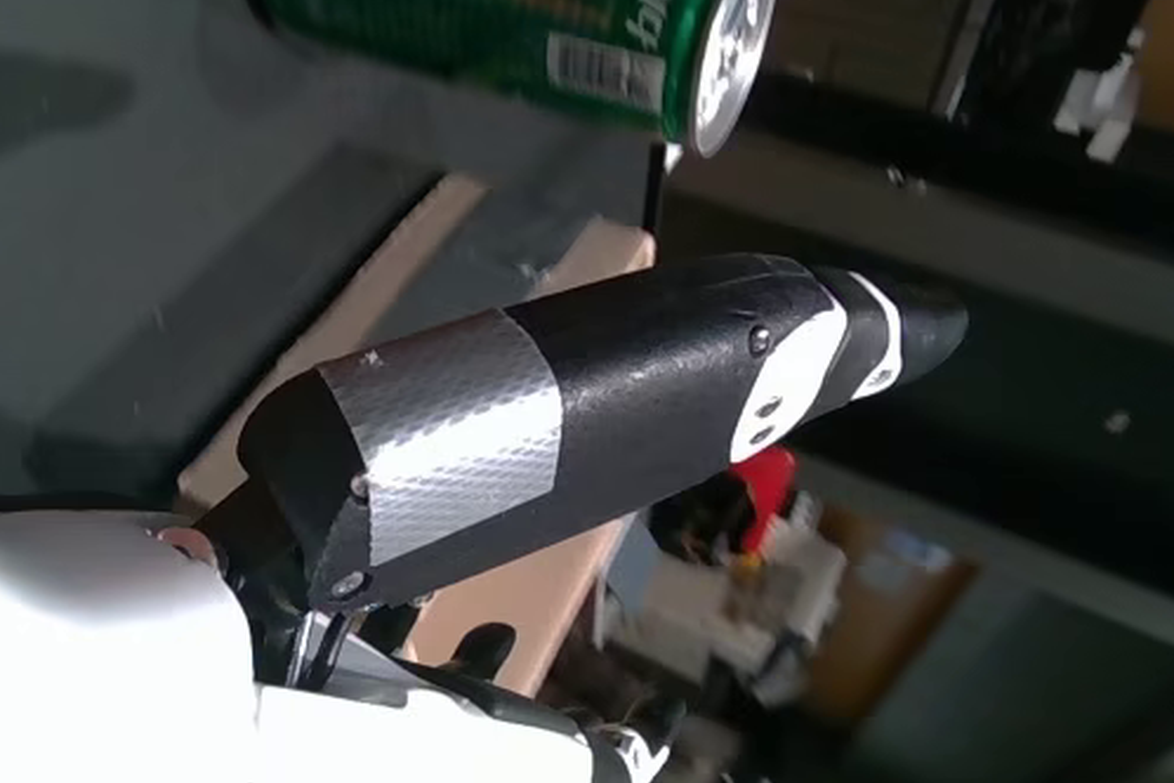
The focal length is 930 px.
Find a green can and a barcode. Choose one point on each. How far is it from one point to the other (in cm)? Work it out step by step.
Green can: pixel (623, 12), depth ≈ 20.6 cm
Barcode: pixel (592, 69), depth ≈ 21.5 cm
Difference across the image ≈ 1.1 cm
Depth difference = 21.5 − 20.6 = 0.9 cm
Total distance = √(difference across the image² + depth difference²) = √(1.1² + 0.9²) = 1.4 cm
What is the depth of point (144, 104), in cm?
23.9
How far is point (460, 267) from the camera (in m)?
0.365
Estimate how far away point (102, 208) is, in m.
0.239
